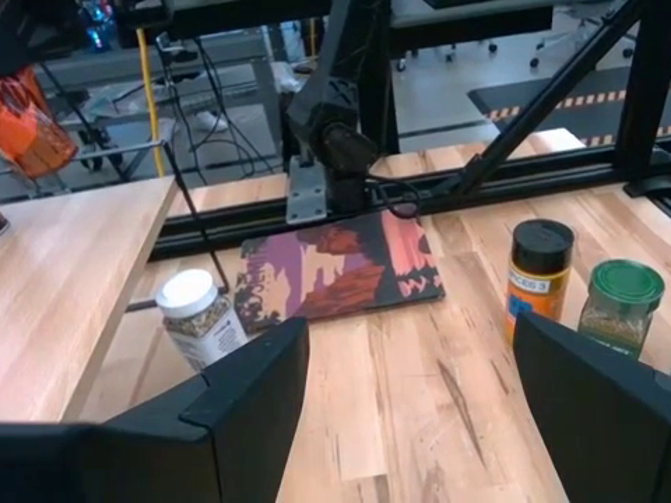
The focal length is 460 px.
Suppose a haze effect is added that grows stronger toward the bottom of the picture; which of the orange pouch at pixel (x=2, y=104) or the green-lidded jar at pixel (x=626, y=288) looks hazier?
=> the green-lidded jar
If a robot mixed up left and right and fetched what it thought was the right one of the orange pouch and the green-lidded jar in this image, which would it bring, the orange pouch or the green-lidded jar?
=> the orange pouch
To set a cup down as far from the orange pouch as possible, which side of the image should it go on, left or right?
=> right
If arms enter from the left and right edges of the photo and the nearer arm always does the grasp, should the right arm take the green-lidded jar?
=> yes
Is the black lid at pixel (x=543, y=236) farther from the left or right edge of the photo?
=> left
